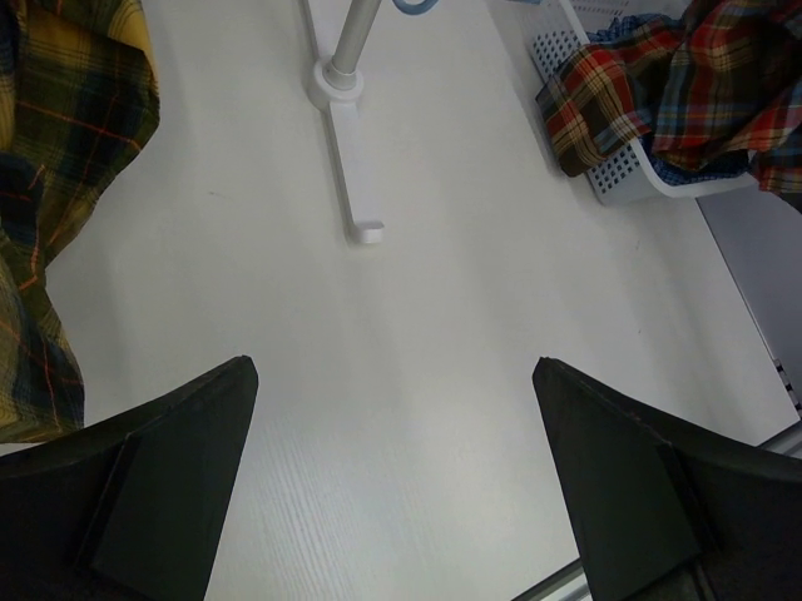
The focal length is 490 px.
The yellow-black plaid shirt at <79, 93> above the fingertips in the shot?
yes
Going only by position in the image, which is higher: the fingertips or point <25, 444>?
the fingertips
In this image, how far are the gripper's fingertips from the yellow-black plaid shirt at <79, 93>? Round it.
approx 33 cm
